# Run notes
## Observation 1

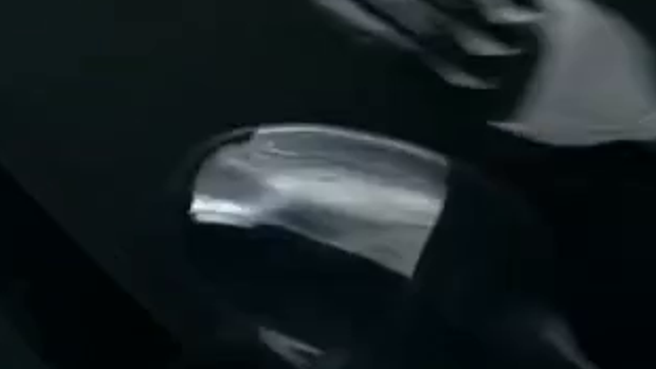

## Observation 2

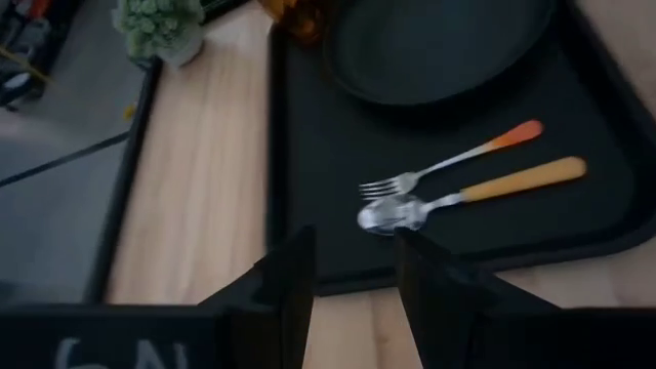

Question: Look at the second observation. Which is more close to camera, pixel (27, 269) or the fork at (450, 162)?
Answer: fork at (450, 162)

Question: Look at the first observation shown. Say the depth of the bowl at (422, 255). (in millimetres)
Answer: 110

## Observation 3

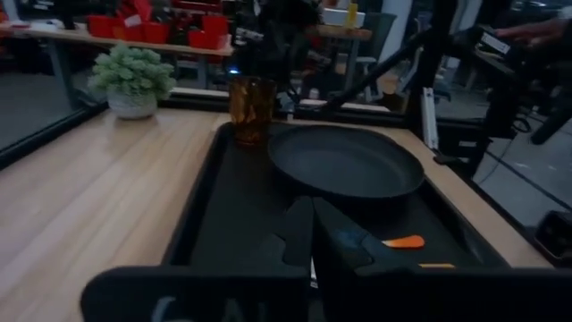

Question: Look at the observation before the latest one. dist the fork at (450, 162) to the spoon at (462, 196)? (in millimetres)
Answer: 39

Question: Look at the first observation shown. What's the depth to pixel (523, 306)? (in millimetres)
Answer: 107

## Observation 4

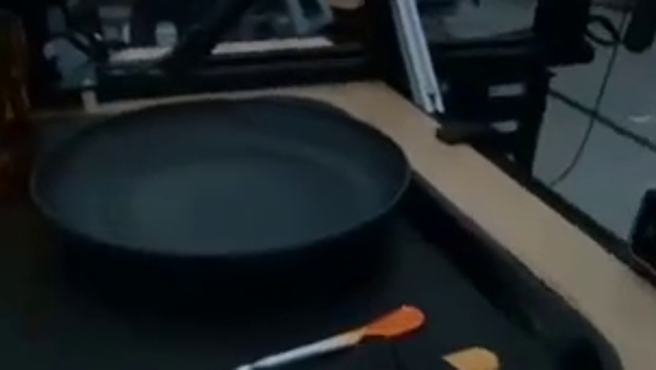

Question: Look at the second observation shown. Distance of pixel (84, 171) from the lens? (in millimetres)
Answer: 2530

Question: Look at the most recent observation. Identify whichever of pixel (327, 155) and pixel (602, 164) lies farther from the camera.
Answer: pixel (602, 164)

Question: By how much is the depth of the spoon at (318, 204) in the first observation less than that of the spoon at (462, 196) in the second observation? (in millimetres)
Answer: 195

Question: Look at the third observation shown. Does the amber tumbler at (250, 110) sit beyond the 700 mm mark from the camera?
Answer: Nope.

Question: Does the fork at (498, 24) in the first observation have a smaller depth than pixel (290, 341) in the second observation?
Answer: Nope.

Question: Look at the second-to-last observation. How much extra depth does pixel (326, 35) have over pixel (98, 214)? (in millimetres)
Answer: 1580

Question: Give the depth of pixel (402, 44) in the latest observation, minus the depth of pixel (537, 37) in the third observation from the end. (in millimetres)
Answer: 400

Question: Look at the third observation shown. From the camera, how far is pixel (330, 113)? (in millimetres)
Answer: 690

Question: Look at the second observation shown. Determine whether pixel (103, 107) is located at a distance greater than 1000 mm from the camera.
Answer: Yep.

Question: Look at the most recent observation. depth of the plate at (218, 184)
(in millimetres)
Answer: 528

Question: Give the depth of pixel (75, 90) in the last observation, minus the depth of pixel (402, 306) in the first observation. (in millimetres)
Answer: 560

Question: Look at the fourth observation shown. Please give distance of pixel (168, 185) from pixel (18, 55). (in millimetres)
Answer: 142

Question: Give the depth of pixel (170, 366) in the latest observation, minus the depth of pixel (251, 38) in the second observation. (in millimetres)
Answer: -221

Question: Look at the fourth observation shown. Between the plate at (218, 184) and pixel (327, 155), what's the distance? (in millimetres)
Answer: 86

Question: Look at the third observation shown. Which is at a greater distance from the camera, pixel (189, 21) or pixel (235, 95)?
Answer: pixel (189, 21)

